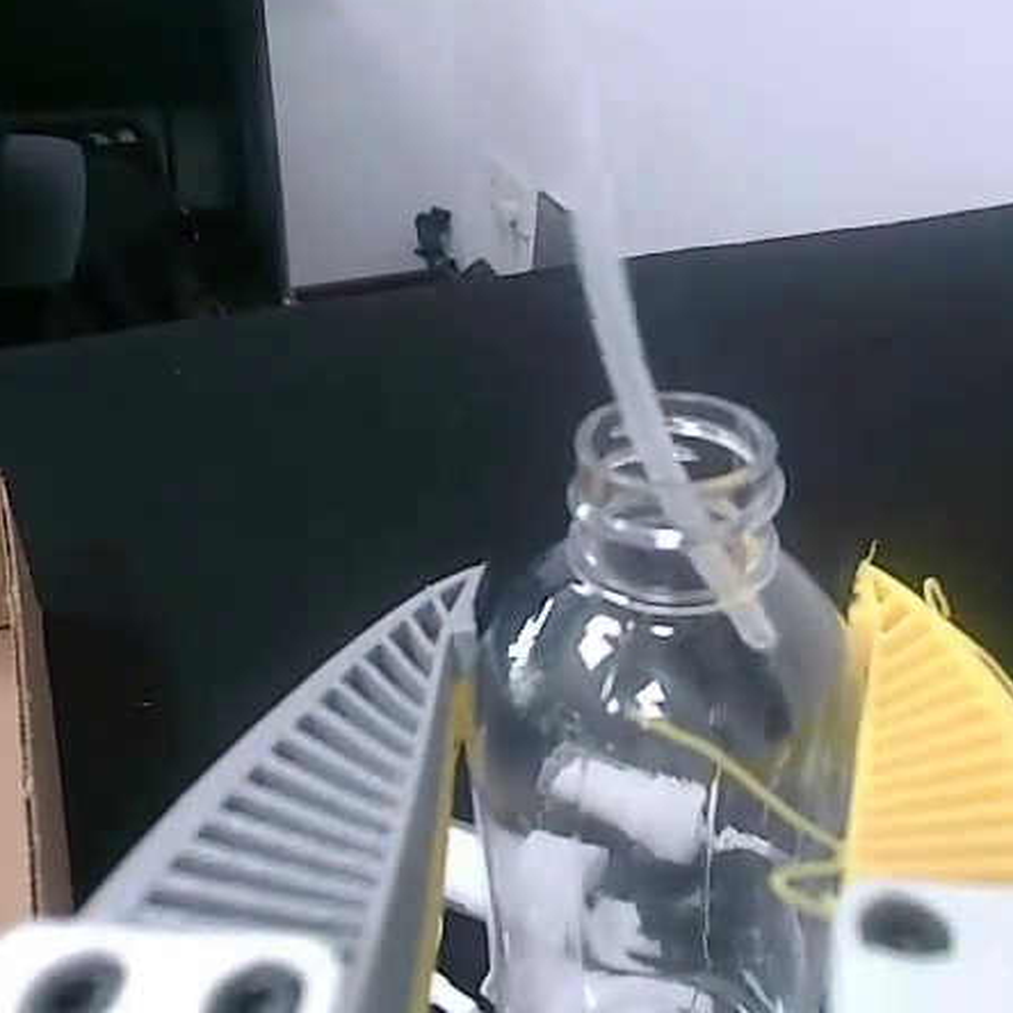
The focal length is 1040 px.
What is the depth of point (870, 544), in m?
0.394
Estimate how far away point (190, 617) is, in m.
0.328
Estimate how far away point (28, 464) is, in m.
0.393
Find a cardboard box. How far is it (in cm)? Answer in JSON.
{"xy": [5, 858], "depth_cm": 25.0}
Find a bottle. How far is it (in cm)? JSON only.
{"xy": [623, 692], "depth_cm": 10.9}
